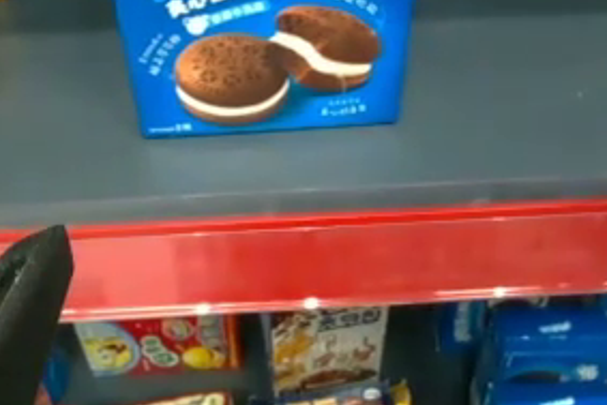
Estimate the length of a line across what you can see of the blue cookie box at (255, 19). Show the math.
Real size: about 10.1 cm
Edge pixels: (119, 19), (410, 19)
Size in the image = 410 - 119 = 291 px
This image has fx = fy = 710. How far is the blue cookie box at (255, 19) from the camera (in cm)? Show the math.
Distance = focal length * real size / size in the image = 710 * 10.1 / 291 = 24.6 cm
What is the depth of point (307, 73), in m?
0.260
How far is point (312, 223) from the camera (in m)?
0.256
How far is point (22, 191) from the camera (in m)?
0.262
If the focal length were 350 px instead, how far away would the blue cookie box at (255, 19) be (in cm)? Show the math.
Distance = focal length * real size / size in the image = 350 * 10.1 / 291 = 12.1 cm
